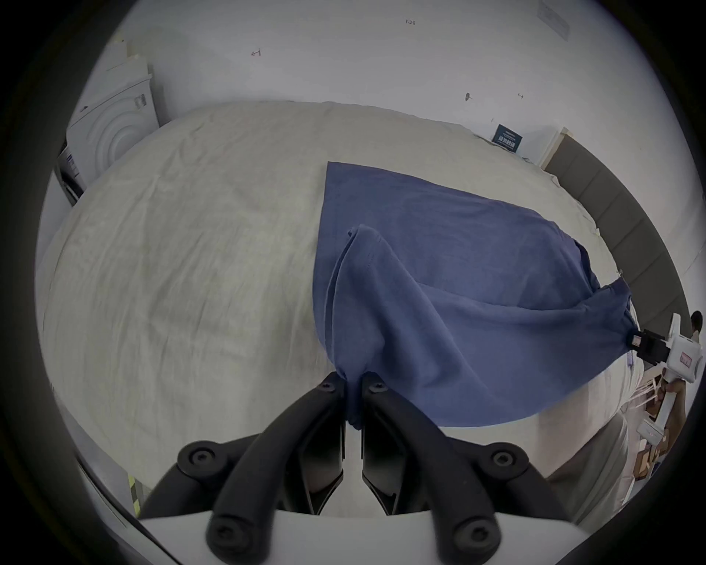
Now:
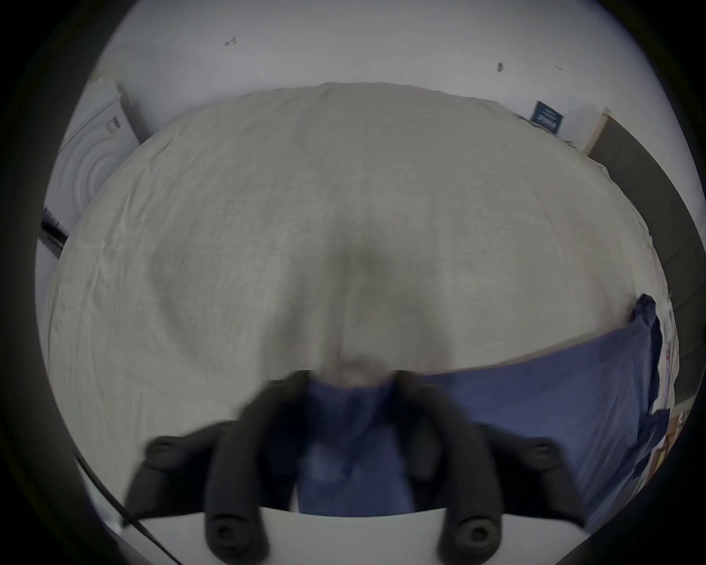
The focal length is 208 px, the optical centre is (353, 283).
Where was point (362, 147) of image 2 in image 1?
[352, 145]
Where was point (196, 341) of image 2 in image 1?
[266, 202]
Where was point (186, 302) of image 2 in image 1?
[259, 190]
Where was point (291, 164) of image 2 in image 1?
[314, 147]
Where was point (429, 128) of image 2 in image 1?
[393, 139]
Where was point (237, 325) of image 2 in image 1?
[291, 196]
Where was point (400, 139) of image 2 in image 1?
[374, 143]
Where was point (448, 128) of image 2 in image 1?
[407, 140]
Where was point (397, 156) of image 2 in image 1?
[370, 150]
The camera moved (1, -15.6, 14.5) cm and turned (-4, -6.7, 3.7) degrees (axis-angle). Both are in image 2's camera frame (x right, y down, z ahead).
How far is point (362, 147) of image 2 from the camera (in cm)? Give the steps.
In image 1: (352, 145)
Lens distortion: too large to triangulate
Depth by eye ≈ 19.7 cm
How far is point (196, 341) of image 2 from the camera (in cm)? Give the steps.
In image 1: (266, 202)
Lens distortion: too large to triangulate
Depth by eye ≈ 10.8 cm
